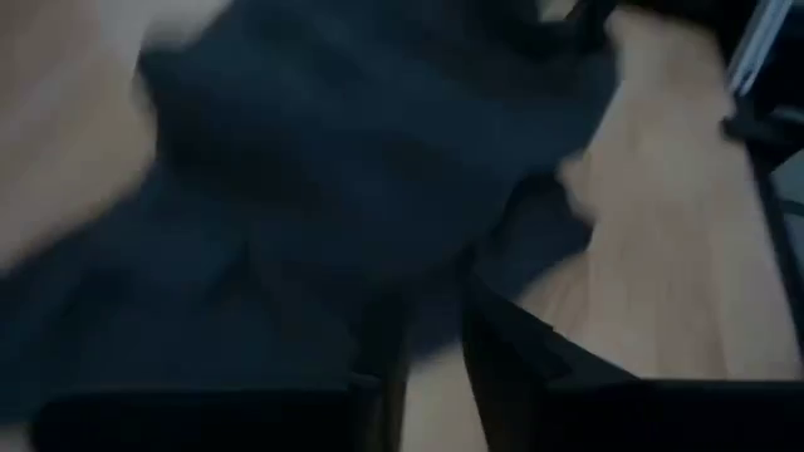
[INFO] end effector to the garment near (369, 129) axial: 19 cm
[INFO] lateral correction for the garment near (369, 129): left
